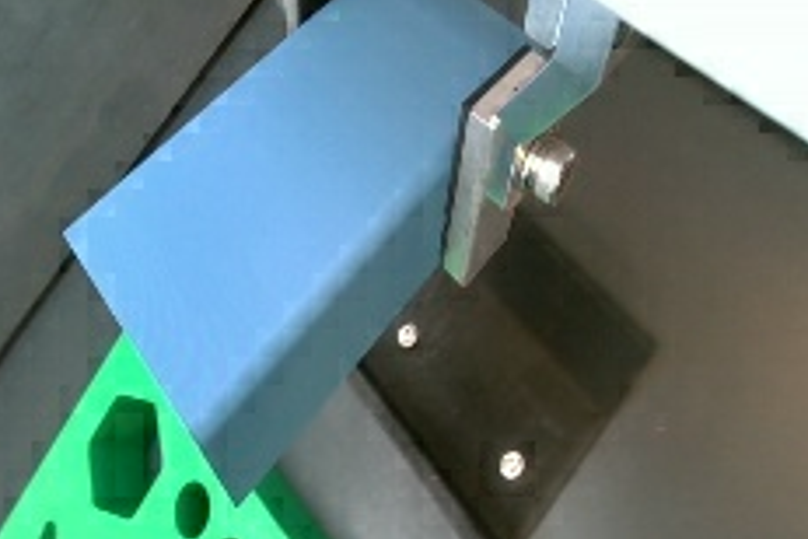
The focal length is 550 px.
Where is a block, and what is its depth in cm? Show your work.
Location: (271, 243)
Edges: (150, 368), (499, 19)
Size in pixels = sqrt((499 - 150)^2 + (368 - 19)^2) = 494 px
Real size: about 11.0 cm
Depth = focal length * real size / size in pixels = 550 * 11.0 / 494 = 12.2 cm
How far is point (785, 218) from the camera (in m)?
0.269
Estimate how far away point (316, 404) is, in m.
0.129
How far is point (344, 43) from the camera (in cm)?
14.5
